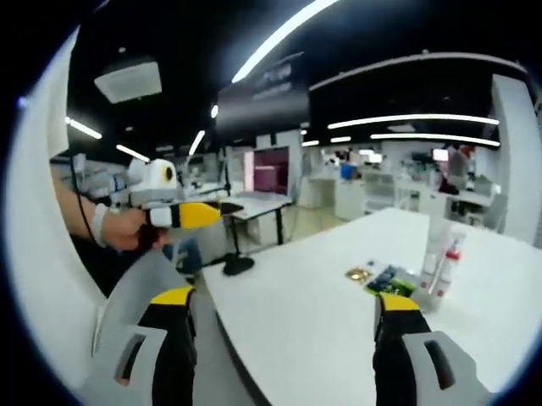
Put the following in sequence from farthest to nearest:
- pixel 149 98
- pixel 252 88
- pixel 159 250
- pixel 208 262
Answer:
pixel 149 98 > pixel 208 262 > pixel 252 88 > pixel 159 250

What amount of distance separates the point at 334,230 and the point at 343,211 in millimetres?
2296

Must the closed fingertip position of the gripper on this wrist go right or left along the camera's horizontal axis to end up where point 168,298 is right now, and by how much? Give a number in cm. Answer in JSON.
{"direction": "left", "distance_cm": 7.8}

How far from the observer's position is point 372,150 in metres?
5.004

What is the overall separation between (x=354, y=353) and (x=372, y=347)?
0.034 m

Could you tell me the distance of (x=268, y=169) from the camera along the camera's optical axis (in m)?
0.819

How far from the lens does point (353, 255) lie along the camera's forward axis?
21.00 inches

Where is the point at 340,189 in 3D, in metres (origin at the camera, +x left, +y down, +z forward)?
(-0.972, -0.380, 2.899)

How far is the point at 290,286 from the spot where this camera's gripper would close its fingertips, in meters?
0.319

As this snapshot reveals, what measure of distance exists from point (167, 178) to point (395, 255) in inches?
24.86

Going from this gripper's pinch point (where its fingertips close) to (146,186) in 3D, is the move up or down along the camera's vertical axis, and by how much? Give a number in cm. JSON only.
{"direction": "up", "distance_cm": 9.1}

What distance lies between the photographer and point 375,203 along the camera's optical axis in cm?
188.6

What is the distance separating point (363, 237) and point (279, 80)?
0.723 m

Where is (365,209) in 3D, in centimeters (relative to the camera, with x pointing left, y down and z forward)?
(-100.1, -2.8, 200.3)

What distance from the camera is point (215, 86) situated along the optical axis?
2435 millimetres

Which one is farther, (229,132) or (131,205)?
(229,132)

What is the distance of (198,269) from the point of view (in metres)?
1.444

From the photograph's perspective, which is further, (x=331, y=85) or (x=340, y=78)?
(x=331, y=85)

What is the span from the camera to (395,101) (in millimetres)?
3031

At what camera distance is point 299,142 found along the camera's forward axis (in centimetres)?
73.7

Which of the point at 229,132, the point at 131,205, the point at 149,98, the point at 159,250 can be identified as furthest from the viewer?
the point at 149,98

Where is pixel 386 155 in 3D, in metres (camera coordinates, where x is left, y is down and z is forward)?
(-3.269, -1.772, 4.753)

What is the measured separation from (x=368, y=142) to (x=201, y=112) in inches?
192.68

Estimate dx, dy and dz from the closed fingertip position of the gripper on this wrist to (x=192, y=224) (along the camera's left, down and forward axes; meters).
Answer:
(0.105, -0.042, 0.043)

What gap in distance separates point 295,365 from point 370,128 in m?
6.045

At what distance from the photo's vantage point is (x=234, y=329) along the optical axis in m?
0.282

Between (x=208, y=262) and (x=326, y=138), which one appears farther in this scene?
(x=326, y=138)
